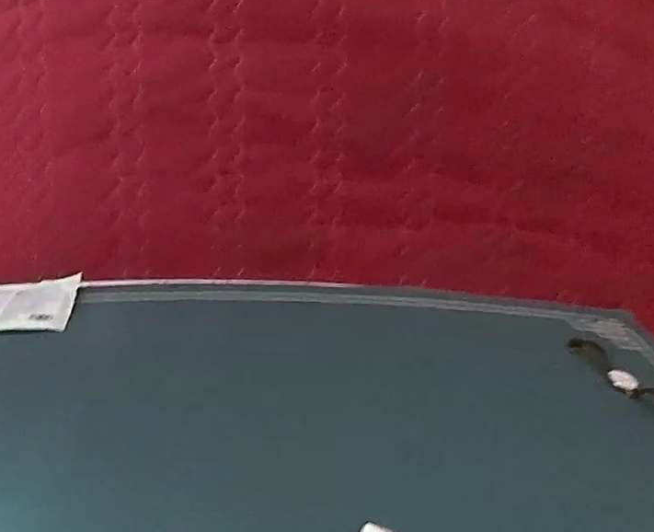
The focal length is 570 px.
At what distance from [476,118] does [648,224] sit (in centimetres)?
24.8

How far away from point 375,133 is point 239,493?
39.3cm

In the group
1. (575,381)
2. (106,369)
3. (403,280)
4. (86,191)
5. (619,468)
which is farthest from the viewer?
(403,280)

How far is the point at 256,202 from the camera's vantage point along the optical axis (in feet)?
1.890

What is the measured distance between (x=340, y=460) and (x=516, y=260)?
1.227ft

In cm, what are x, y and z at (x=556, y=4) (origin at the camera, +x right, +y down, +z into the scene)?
(24.7, -29.8, 53.5)

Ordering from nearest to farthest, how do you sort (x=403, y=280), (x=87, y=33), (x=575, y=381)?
(x=575, y=381), (x=87, y=33), (x=403, y=280)

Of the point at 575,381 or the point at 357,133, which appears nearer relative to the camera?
the point at 575,381

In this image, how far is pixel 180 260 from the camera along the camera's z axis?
0.581 meters

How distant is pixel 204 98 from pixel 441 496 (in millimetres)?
423

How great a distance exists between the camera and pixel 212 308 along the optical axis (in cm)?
51.5

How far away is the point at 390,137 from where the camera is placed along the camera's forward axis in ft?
1.874

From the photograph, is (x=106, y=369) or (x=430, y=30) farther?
(x=430, y=30)

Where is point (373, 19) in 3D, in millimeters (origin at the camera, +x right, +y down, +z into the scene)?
(52, -250, 532)

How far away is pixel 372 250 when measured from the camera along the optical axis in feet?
1.973

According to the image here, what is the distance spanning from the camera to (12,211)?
0.543 metres

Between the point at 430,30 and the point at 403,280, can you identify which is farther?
the point at 403,280

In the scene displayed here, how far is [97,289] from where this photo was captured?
545mm

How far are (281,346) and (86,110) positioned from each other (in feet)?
1.031

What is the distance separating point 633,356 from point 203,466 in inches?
17.48

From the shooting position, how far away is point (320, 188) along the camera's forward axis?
1.905ft

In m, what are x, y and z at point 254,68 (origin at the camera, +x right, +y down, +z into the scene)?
(-0.064, -0.199, 0.538)

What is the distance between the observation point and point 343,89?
552 millimetres
